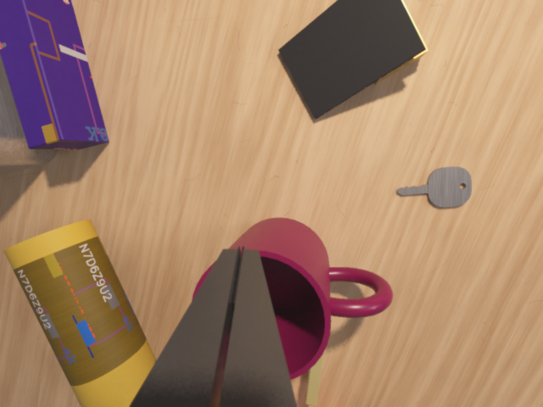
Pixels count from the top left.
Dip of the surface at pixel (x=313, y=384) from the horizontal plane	0 deg
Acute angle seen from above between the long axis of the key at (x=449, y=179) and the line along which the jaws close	7 deg
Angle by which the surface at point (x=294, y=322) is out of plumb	0 deg
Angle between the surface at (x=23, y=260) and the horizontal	1 deg
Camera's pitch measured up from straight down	13 deg
